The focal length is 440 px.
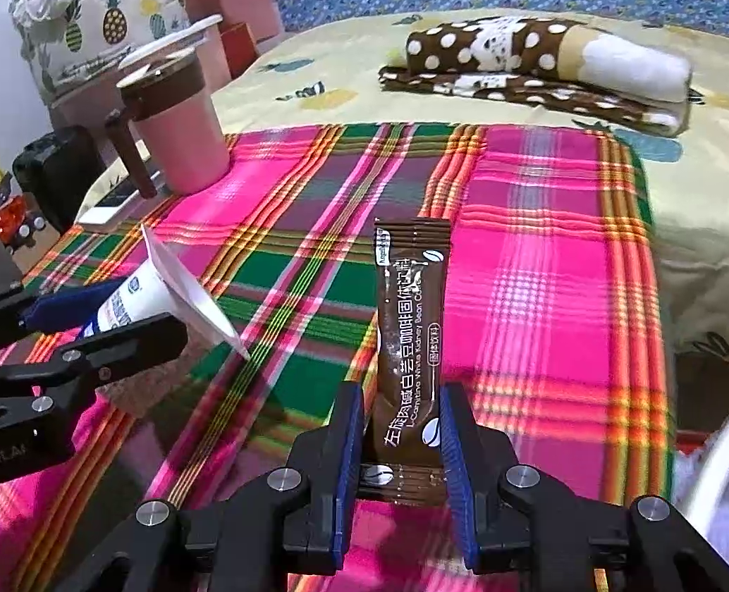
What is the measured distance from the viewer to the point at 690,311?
389 mm

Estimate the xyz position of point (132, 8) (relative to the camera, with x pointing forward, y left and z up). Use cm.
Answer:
(80.9, 60.7, 72.1)

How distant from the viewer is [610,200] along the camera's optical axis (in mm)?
269

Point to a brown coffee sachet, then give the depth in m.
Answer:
(409, 343), 0.123 m

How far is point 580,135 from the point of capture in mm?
324

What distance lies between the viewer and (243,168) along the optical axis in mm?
424

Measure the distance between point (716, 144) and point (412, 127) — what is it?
434 millimetres

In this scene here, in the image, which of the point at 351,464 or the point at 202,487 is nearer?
the point at 351,464

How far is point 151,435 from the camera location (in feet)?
0.699

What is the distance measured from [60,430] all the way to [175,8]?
4.159 ft

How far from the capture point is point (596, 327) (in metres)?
0.200

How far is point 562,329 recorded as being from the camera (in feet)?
0.674

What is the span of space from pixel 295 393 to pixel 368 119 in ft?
1.688

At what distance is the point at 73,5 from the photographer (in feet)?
2.369

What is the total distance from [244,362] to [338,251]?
0.322 ft

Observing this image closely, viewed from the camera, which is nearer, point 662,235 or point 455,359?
point 455,359

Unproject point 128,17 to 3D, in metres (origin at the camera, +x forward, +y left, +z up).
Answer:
(0.814, 0.613, 0.698)

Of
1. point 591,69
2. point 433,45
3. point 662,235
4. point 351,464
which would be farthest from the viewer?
point 433,45
